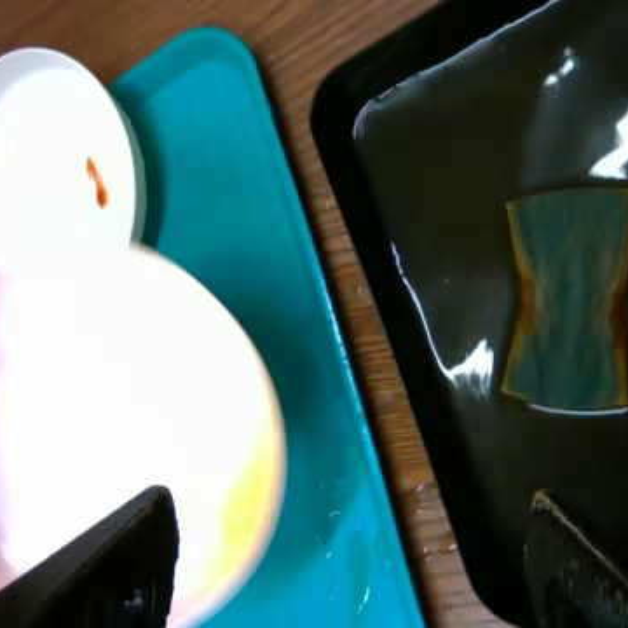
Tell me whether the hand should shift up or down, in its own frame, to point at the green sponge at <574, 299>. down
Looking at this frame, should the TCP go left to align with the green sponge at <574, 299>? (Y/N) N
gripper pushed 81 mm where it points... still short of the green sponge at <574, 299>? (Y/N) Y
